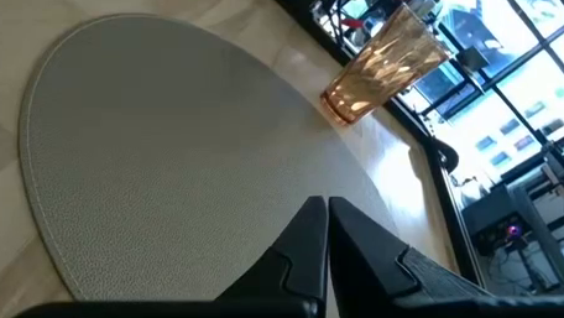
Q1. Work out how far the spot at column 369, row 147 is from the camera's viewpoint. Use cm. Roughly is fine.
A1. ~57 cm

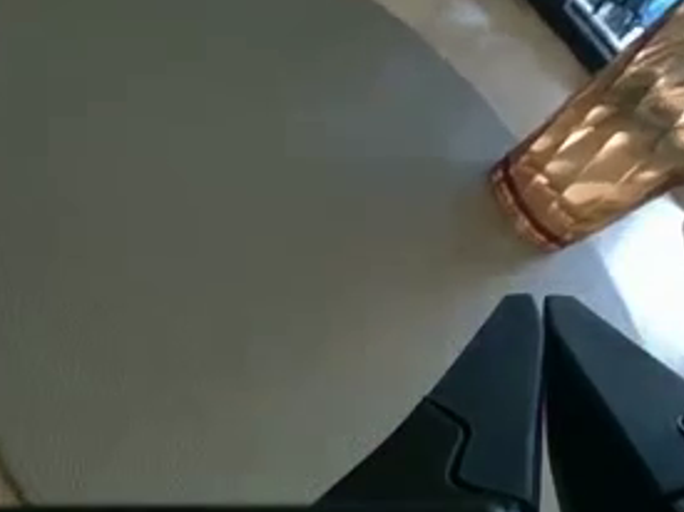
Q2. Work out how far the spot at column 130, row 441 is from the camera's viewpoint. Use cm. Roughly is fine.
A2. ~22 cm

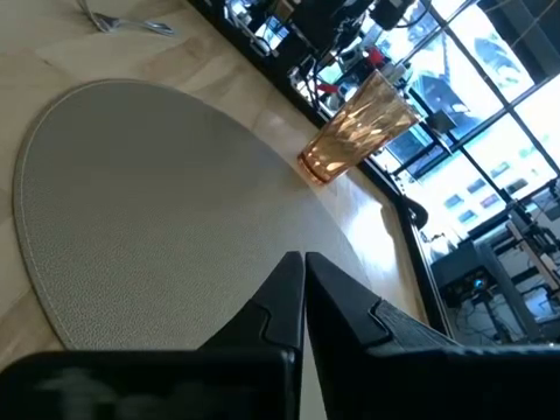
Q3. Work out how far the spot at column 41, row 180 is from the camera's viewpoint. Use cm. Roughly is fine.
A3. ~22 cm

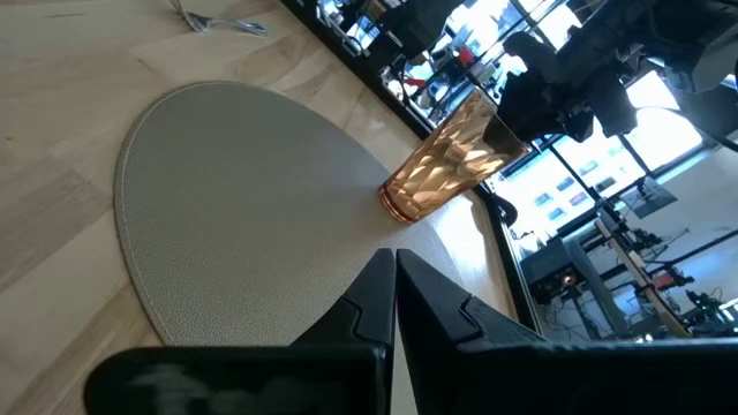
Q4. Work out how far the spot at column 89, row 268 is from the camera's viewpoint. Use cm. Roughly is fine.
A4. ~18 cm

